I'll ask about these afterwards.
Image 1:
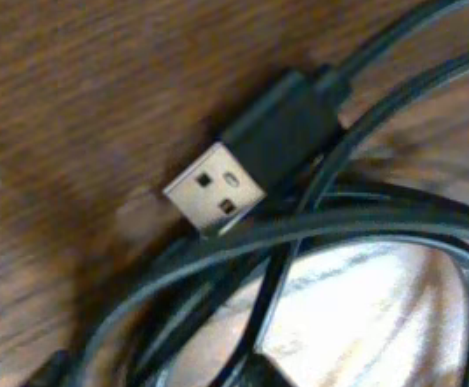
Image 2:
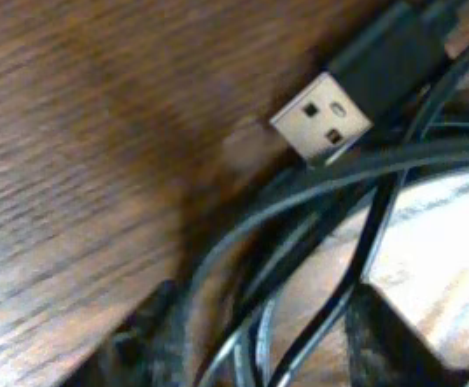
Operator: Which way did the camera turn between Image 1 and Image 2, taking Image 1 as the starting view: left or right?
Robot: left
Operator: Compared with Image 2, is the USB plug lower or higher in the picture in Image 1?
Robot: lower
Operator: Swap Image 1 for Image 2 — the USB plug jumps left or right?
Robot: right
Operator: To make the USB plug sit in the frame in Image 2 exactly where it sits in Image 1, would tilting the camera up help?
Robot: yes
